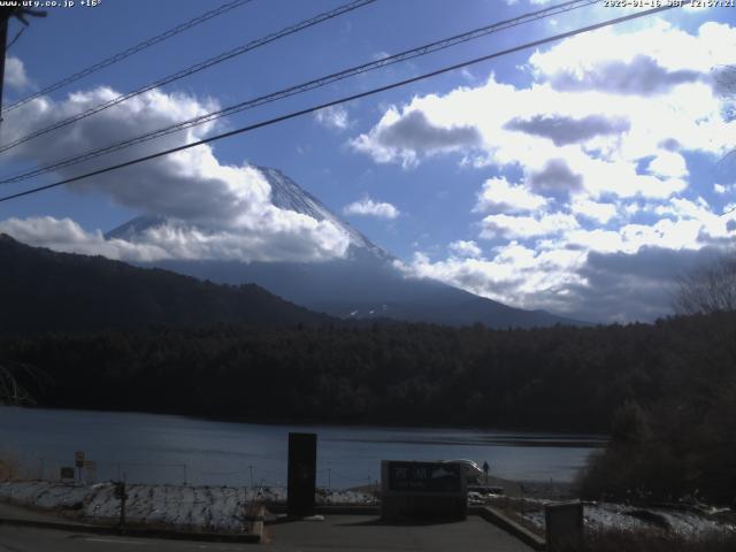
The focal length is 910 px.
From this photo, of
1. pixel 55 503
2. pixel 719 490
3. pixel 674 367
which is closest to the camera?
pixel 55 503

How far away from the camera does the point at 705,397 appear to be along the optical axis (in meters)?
41.2

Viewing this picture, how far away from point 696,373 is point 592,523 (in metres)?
26.8

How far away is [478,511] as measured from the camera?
76.8 feet

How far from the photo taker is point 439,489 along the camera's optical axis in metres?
22.4

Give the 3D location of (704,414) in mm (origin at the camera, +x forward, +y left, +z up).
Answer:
(42312, -15588, -6422)

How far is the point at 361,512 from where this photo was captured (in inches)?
920

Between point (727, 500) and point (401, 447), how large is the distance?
151ft

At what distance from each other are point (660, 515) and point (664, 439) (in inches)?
935

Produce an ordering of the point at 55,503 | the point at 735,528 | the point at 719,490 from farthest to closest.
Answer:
the point at 719,490
the point at 55,503
the point at 735,528

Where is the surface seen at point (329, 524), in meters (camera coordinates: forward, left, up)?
(20.88, 0.88, -5.69)

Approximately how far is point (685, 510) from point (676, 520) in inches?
130

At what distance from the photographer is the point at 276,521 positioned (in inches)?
823

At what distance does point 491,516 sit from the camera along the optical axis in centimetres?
2230

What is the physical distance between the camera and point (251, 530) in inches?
717

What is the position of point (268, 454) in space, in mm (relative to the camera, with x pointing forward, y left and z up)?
(65938, 7184, -12914)

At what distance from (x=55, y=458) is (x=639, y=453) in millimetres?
34997

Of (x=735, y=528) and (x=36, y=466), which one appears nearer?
(x=735, y=528)

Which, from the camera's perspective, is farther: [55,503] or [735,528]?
[55,503]

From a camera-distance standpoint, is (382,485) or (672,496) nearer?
(382,485)

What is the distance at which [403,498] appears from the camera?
22156 millimetres

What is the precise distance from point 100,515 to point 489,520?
915 centimetres

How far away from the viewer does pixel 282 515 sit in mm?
21766
